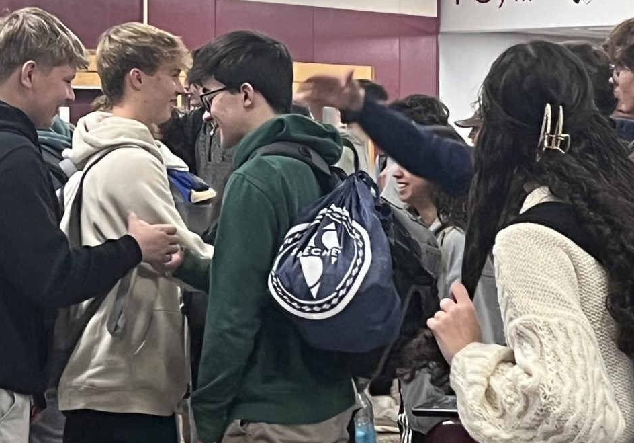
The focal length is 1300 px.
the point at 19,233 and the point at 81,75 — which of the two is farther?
the point at 81,75

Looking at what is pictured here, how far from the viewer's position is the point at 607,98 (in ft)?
11.2

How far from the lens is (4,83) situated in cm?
355

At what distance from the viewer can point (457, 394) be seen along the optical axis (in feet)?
7.24

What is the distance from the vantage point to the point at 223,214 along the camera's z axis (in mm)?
3271

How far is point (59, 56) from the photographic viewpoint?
359 cm

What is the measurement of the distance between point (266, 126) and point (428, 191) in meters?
1.44

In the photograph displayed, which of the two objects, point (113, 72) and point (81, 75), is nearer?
point (113, 72)

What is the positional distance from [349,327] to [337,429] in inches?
13.8

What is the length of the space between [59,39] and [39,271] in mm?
695

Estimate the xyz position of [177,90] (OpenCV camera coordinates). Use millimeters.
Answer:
(-407, -383, 3798)

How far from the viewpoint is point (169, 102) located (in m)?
3.79

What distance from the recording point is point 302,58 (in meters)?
12.4

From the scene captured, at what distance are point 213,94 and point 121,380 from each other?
81 centimetres

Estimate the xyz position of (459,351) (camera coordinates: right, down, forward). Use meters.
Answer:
(0.25, 0.23, 2.26)

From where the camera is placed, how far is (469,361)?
220 cm

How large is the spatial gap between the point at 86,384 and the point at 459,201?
5.12ft

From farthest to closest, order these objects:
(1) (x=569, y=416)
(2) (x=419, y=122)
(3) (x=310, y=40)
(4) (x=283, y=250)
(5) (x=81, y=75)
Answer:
(3) (x=310, y=40) > (5) (x=81, y=75) > (2) (x=419, y=122) > (4) (x=283, y=250) > (1) (x=569, y=416)

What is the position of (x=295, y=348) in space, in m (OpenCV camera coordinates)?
(-0.05, 0.32, 3.24)

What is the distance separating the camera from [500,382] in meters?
2.11

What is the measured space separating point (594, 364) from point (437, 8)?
12.1 m

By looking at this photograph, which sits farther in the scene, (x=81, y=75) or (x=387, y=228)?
(x=81, y=75)

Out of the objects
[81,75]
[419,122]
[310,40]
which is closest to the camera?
[419,122]
